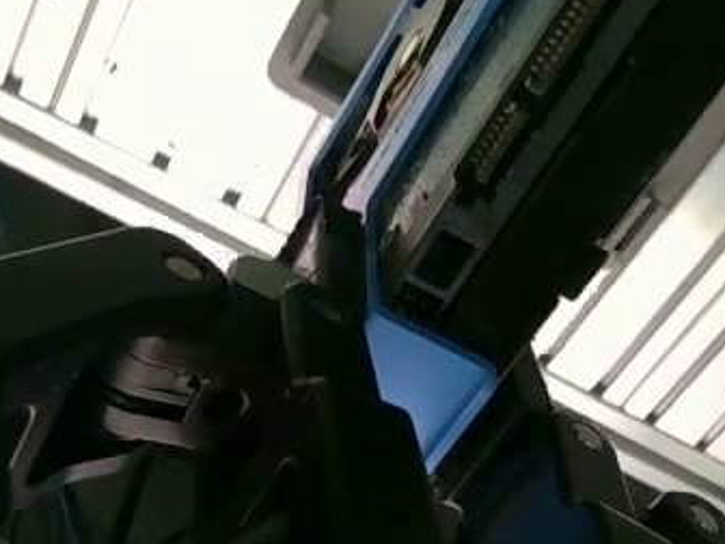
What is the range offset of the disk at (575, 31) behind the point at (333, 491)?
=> 0.029 metres.
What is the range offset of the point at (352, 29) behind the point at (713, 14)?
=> 0.308 metres.
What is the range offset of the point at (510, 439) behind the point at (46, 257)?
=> 0.033 metres.
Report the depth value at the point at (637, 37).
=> 0.103 metres.
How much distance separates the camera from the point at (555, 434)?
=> 0.120 metres.
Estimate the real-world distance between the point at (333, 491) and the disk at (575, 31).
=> 0.064 metres.
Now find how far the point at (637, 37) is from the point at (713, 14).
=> 0.008 metres.
